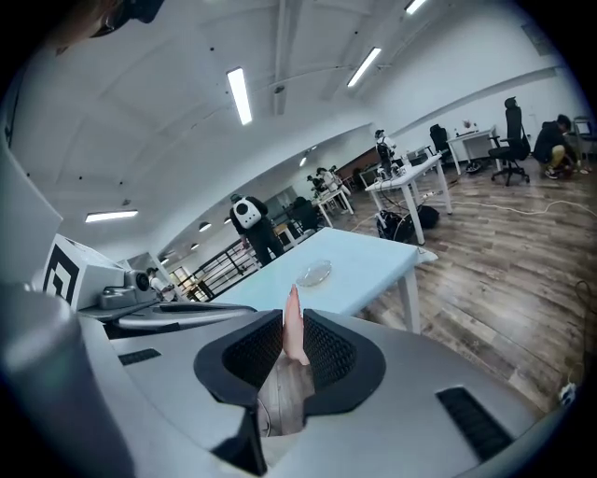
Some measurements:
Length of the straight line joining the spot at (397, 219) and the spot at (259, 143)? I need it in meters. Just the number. 3.29
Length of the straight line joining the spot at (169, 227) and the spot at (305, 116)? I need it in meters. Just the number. 4.53
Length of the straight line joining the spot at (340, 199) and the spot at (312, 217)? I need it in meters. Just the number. 1.18
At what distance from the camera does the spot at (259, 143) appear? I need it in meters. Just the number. 2.94
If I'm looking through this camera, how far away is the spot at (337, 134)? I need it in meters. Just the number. 3.37
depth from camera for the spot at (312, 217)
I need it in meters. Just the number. 3.21
